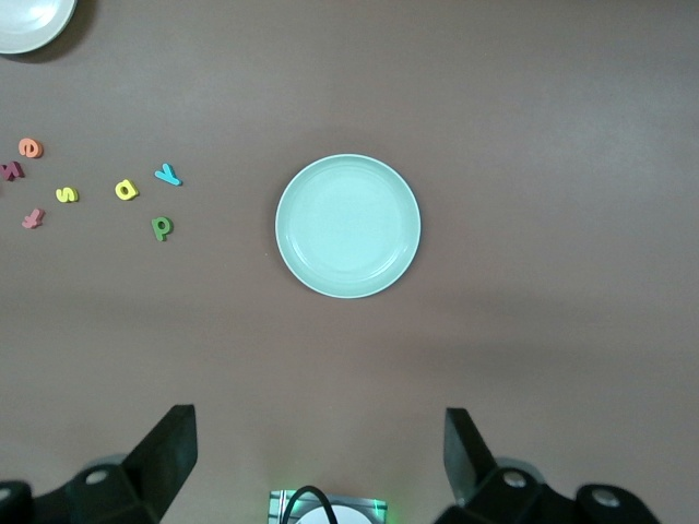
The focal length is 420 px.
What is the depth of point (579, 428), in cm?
66.5
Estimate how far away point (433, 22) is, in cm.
54.6
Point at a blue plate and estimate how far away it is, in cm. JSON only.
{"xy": [347, 213], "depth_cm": 59.3}
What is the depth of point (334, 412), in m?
0.661
